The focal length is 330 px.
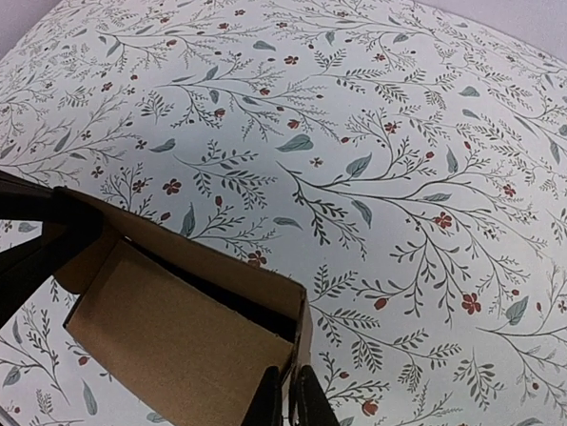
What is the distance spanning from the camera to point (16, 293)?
9.6cm

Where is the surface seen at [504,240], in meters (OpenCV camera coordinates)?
(0.202, 0.025, 0.249)

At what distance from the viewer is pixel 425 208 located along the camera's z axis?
26.6 cm

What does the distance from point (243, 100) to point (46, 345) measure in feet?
1.020

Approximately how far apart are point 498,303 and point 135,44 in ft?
1.748

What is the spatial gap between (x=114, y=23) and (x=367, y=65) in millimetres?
414

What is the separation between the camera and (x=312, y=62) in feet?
1.144

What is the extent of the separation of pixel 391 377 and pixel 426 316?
5.5cm

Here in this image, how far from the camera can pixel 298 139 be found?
0.985 feet

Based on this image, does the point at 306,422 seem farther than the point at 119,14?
No

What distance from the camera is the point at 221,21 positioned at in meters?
0.397

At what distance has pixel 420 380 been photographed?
0.678 feet

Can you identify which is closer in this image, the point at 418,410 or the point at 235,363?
the point at 235,363

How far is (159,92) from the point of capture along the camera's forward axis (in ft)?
1.112

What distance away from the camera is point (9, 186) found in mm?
88

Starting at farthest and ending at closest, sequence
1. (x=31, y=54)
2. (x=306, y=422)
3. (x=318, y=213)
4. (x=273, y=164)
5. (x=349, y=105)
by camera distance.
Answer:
(x=31, y=54), (x=349, y=105), (x=273, y=164), (x=318, y=213), (x=306, y=422)

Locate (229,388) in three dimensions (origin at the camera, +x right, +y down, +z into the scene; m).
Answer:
(-0.022, 0.071, 0.117)

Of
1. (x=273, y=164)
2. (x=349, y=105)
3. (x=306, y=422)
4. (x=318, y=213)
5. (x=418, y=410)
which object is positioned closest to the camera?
(x=306, y=422)

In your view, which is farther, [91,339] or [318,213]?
[318,213]

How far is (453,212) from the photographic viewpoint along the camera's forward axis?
263 mm

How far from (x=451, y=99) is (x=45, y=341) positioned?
0.486m

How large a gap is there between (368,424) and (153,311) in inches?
6.83

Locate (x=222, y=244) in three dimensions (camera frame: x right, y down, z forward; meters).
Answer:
(-0.050, 0.025, 0.259)
